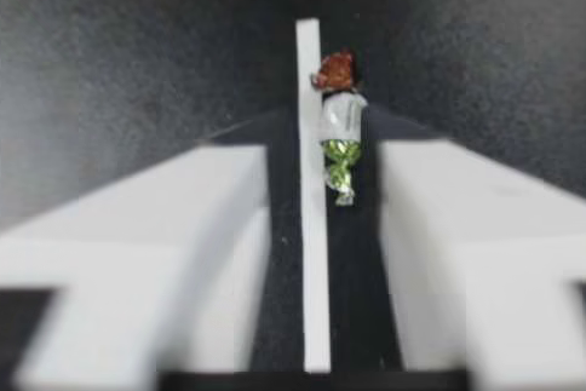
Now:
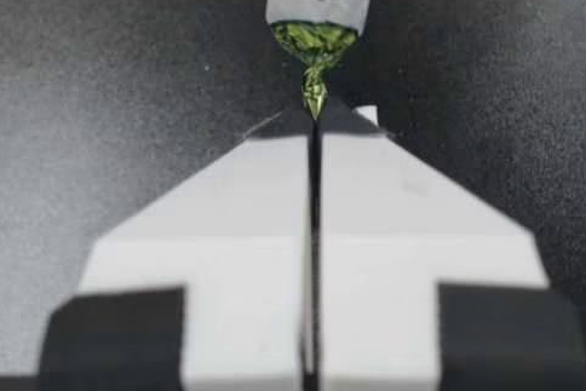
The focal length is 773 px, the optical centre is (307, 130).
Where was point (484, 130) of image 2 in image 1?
[433, 47]
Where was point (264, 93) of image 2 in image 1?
[196, 5]
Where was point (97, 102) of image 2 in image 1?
[11, 10]
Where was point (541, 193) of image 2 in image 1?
[492, 114]
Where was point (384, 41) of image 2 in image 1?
out of view
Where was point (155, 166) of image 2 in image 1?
[73, 79]
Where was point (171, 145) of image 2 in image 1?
[91, 58]
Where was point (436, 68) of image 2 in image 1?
out of view
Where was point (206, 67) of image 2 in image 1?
out of view
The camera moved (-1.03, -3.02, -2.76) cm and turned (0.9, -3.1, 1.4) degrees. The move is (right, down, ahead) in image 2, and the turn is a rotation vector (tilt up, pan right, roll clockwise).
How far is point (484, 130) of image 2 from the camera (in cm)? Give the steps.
Match in image 1: (433, 47)
Lens distortion: small
Without the rotation = (433, 47) rotated by (-0.9, 3.1, -1.4) degrees = (474, 55)
Disparity in y = 55 - 130 = -75 px
Pixels from centre = 55 - 130 = -75 px
Depth = (focal length * move down - pixels from centre * move ahead) / disparity = (773 * (-3.02) - (-75) * (-2.76)) / (-75) = (-2334.46 - 207) / (-75) = -2541.46 / (-75) = 33.9 cm
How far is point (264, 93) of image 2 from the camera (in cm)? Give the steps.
Match in image 1: (196, 5)
Lens distortion: small
Without the rotation = (196, 5) rotated by (-0.9, 3.1, -1.4) degrees = (236, 20)
Disparity in y = 20 - 93 = -73 px
Pixels from centre = 20 - 130 = -110 px
Depth = (focal length * move down - pixels from centre * move ahead) / disparity = (773 * (-3.02) - (-110) * (-2.76)) / (-73) = (-2334.46 - 303.6) / (-73) = -2638.06 / (-73) = 36.1 cm
